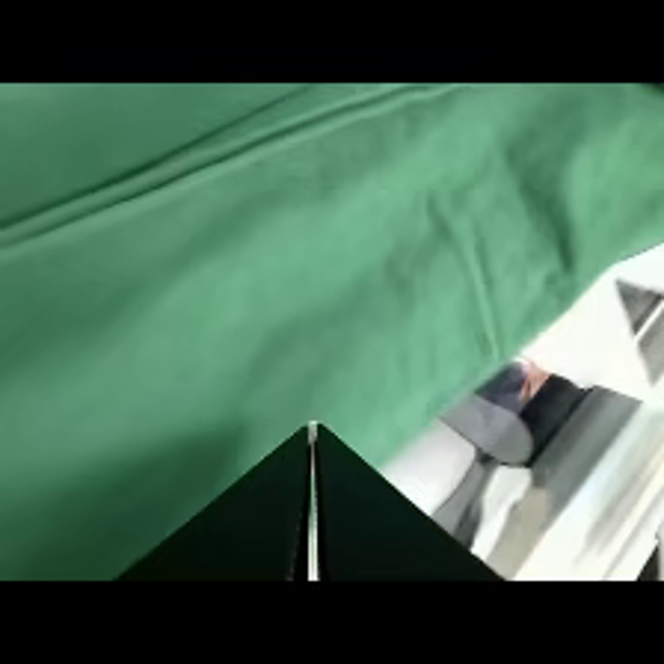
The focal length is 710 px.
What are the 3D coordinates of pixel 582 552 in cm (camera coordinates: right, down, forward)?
(17.1, 13.2, 44.7)

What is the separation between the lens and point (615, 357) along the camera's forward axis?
445 millimetres

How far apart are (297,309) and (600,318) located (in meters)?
0.243

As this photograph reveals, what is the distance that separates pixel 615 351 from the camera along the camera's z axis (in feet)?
1.452

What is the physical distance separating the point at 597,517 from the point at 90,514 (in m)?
0.344

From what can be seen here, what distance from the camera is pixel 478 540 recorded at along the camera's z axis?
39.1 cm

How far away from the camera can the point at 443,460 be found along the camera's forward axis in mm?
345

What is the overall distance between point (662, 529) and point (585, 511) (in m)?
0.091

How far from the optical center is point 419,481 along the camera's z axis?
0.336 m

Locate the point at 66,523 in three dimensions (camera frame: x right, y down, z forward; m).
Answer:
(-0.072, 0.053, 0.211)

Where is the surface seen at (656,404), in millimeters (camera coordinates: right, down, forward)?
(227, 40, 465)

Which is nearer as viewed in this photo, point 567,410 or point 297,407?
point 297,407

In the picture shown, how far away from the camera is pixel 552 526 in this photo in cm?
40.9

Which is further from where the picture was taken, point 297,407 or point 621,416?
point 621,416

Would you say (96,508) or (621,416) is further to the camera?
(621,416)

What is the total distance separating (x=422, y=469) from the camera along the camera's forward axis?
0.335m

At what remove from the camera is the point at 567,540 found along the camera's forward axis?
1.388ft

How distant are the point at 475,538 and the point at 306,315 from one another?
0.202 m

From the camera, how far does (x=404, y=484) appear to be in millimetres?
329

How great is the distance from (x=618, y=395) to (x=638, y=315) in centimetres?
5.3

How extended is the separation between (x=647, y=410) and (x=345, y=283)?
294 mm
